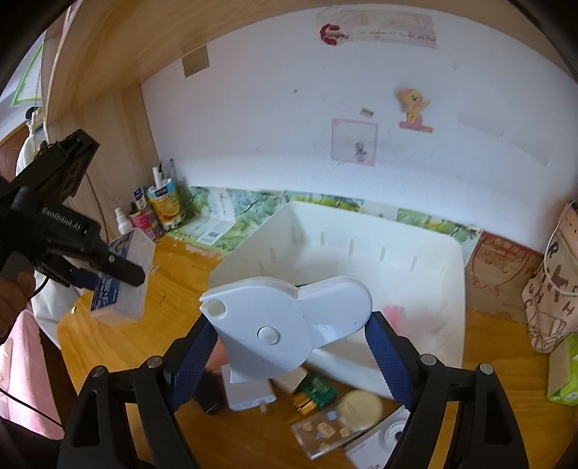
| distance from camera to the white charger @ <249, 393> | 211 mm. |
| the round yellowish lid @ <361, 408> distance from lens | 194 mm. |
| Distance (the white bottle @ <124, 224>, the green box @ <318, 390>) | 576 mm. |
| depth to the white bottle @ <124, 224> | 458 mm. |
